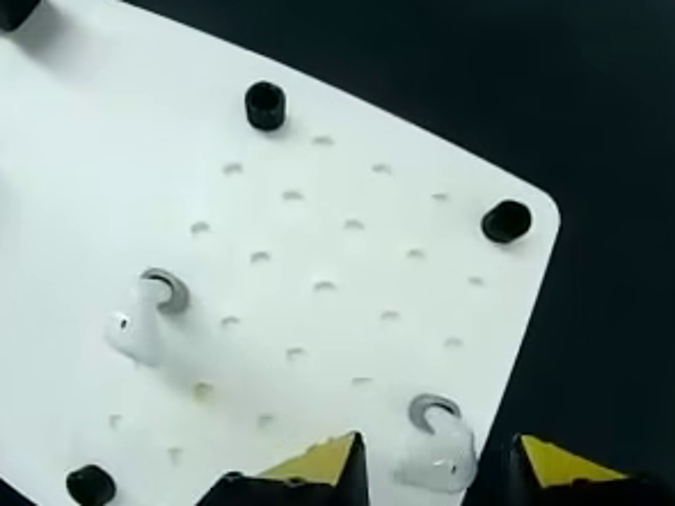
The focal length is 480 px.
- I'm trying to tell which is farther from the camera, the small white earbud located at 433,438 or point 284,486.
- the small white earbud located at 433,438
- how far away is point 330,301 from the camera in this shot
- 134 millimeters
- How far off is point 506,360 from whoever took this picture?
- 135 millimeters
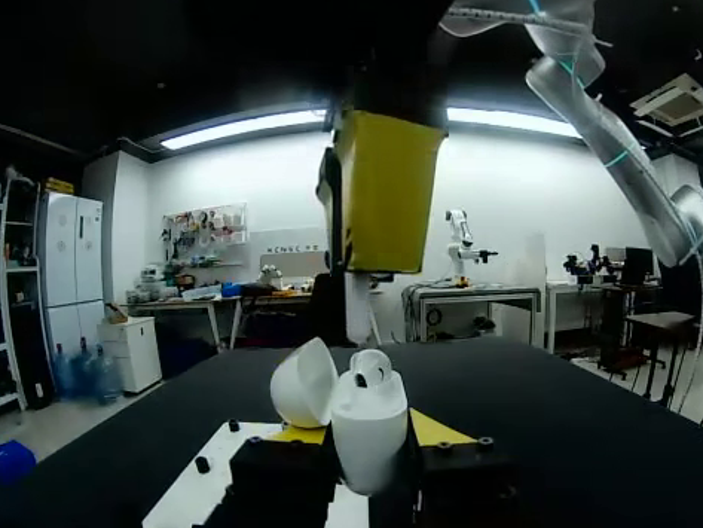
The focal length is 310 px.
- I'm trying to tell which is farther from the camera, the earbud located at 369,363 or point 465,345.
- point 465,345
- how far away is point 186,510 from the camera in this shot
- 148 millimeters
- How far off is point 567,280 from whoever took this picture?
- 2663 millimeters
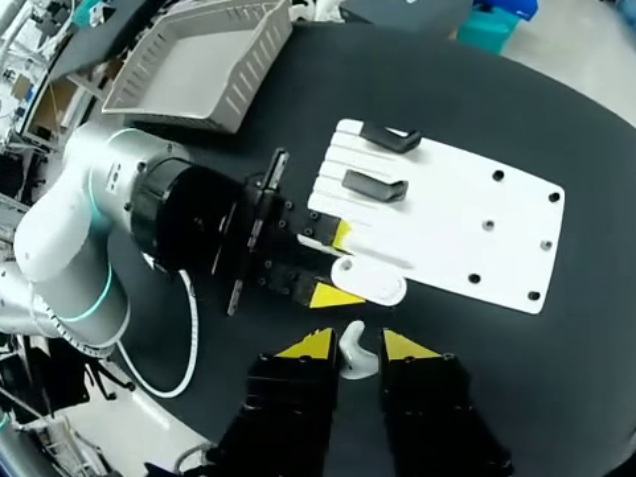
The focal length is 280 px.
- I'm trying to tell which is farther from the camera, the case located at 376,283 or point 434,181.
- point 434,181
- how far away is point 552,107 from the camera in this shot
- 252 millimeters
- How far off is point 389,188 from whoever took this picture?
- 273 millimeters
